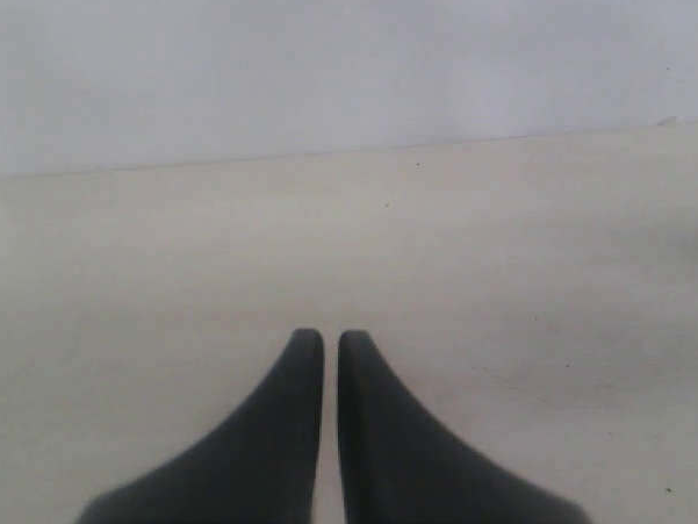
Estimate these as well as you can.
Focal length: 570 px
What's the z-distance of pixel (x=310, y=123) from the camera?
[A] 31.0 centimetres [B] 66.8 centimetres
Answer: [B] 66.8 centimetres
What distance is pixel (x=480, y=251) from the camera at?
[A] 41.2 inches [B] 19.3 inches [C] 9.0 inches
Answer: [B] 19.3 inches
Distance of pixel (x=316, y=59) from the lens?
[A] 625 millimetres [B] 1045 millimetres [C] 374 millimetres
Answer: [A] 625 millimetres
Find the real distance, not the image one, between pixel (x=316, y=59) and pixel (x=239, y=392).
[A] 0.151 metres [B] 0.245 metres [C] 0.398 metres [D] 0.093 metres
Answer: [C] 0.398 metres
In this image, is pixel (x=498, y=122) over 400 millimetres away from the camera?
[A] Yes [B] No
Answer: [A] Yes
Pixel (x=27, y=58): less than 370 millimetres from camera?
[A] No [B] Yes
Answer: [A] No
